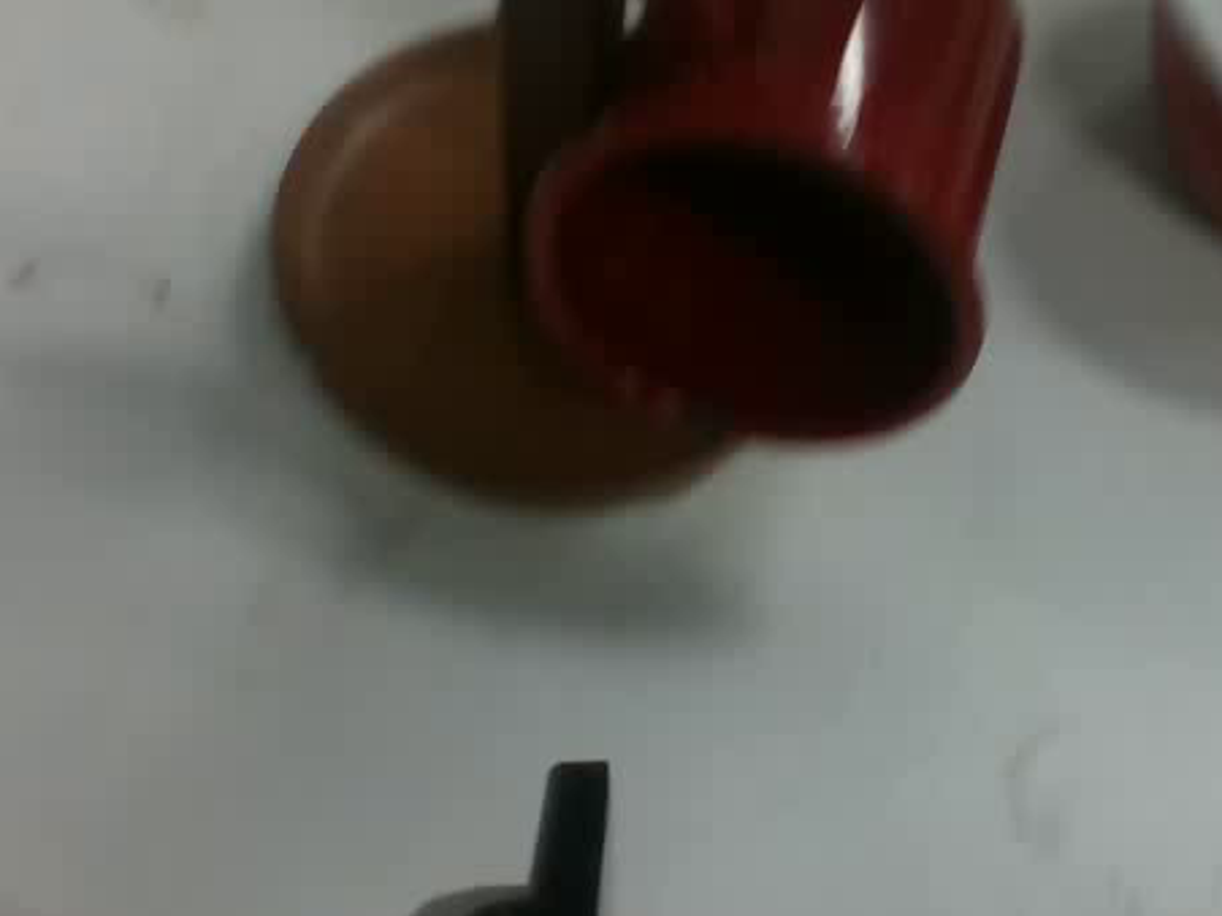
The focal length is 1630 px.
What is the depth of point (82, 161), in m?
0.46
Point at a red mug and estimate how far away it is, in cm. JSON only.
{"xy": [754, 247], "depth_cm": 40.0}
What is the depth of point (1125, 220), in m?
0.48
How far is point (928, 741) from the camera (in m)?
0.41
